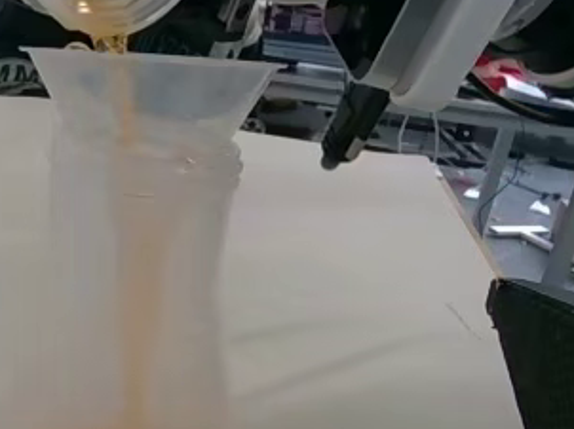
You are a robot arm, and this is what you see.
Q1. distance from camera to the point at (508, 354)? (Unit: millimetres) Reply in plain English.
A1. Roughly 102 millimeters from the viewpoint.

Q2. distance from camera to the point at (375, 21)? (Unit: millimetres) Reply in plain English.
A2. 191 millimeters.

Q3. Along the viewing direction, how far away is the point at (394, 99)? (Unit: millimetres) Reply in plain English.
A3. 203 millimeters or so.

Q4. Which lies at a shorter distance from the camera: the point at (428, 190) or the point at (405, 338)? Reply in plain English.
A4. It's the point at (405, 338).

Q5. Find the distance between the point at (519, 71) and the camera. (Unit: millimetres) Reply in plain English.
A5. Around 361 millimeters.

